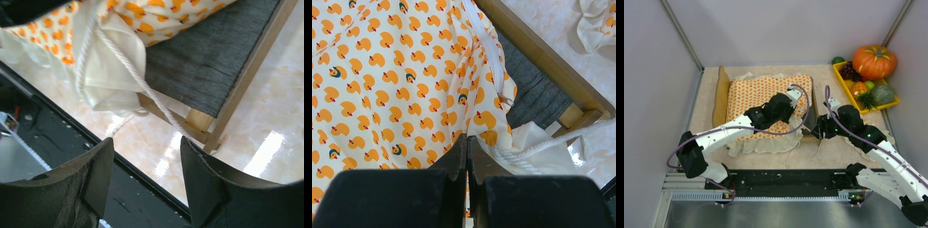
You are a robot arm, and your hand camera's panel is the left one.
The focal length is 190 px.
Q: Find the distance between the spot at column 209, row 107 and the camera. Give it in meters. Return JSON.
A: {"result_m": 0.225}
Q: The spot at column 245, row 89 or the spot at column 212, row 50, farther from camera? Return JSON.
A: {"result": "spot at column 212, row 50"}
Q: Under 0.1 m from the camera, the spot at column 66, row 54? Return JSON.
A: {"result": false}
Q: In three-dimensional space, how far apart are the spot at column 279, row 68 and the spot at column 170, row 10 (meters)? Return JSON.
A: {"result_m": 0.195}
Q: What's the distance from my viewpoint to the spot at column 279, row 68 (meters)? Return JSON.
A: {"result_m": 0.266}
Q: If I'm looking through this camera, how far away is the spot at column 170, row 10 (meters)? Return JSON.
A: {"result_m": 0.172}
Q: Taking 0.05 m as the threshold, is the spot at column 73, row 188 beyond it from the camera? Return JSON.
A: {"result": true}
